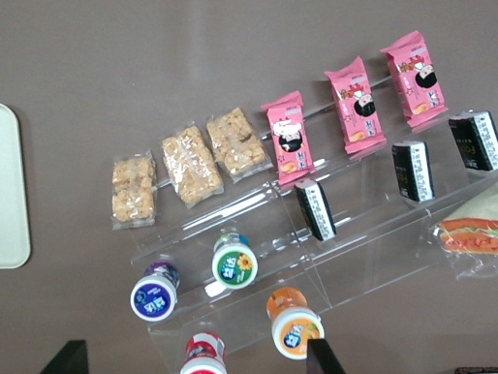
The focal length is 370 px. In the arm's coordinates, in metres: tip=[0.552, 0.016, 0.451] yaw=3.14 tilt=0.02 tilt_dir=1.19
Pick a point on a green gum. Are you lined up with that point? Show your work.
Green gum: pixel (233, 259)
Spot straight below the gripper: (221, 206)
Gap right in the image ≈ 0.017 m
Gap up in the image ≈ -0.044 m
Image right, in the arm's axes = (cos(yaw), sin(yaw)) = (cos(3.14), sin(3.14)) = (-1.000, 0.002)
Image up, in the arm's axes = (-sin(yaw), cos(yaw)) = (-0.002, -1.000)
Move = gap right × image right + gap up × image up = 0.017 × (-1.000, 0.002) + (-0.044) × (-0.002, -1.000) = (-0.017, 0.044) m
Goal = tip + move = (0.552, 0.016) + (-0.017, 0.044) = (0.535, 0.060) m
Length of the move = √((-0.017)² + 0.044²) = 0.047 m
Lined up (within 0.02 m)? 0.047 ≥ 0.02, so no
